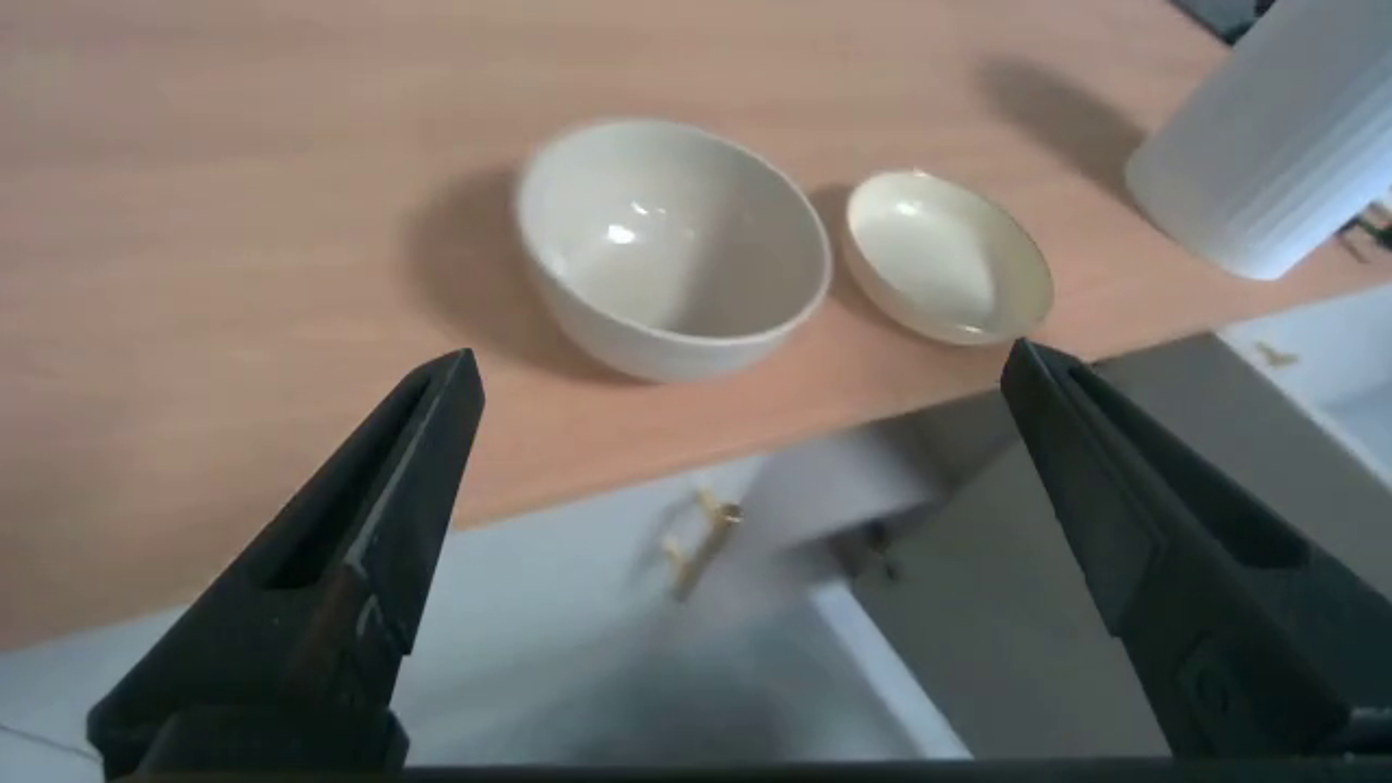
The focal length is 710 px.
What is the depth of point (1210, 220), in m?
0.509
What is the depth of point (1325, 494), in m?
0.485
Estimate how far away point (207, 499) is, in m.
0.251
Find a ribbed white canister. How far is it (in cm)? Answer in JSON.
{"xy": [1282, 120], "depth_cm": 45.7}
